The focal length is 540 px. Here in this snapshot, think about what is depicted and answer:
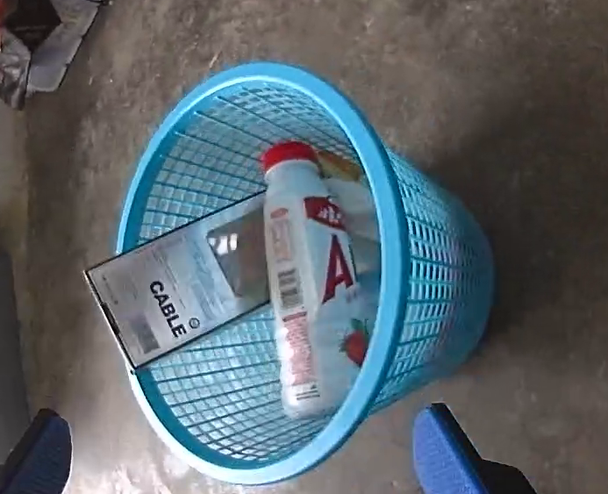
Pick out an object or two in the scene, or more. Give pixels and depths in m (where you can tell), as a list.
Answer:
- red cap [289,154]: 0.387 m
- blue mesh trash basket [439,264]
- flat silver box printed CABLE [180,285]

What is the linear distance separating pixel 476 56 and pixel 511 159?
0.10 metres

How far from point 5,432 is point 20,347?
0.663 feet

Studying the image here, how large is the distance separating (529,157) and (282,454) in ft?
0.96

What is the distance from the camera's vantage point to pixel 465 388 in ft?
1.41

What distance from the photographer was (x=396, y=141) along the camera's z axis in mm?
487

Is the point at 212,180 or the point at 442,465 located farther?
the point at 212,180

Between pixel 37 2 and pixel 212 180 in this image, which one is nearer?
pixel 212 180

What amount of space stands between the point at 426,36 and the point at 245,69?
0.24m

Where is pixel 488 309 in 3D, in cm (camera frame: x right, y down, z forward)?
(15.0, 4.8, 41.8)

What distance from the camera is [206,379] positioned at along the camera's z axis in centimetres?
39.1

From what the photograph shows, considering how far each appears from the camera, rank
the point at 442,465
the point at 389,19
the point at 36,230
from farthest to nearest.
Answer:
the point at 36,230
the point at 389,19
the point at 442,465

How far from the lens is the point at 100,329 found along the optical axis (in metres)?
0.83

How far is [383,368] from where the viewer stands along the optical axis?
239mm

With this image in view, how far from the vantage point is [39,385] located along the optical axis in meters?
1.01

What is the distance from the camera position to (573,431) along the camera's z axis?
14.32 inches

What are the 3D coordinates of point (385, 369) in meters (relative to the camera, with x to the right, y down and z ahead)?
(0.038, 0.055, 0.239)

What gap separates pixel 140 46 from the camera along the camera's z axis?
31.52 inches
